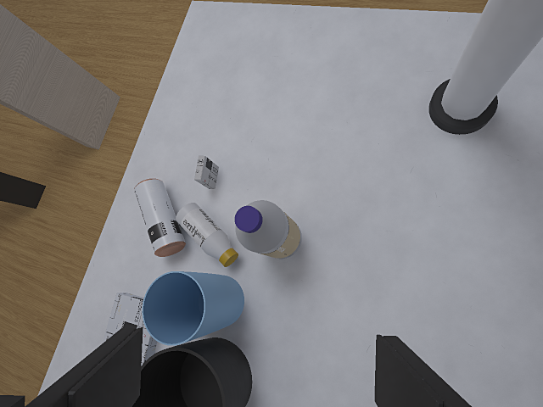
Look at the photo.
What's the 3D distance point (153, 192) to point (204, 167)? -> 10.3 centimeters.
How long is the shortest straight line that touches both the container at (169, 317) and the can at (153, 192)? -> 6.8 centimeters.
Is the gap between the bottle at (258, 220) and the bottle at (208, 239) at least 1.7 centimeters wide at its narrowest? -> Yes.
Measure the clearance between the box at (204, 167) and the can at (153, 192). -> 6.9 centimeters.
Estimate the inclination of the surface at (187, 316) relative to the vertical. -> 1°.
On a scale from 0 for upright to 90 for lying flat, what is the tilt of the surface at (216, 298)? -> 0°.
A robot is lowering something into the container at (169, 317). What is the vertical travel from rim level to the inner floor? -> 14.2 centimeters.
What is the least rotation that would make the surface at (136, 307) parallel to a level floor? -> 0°.
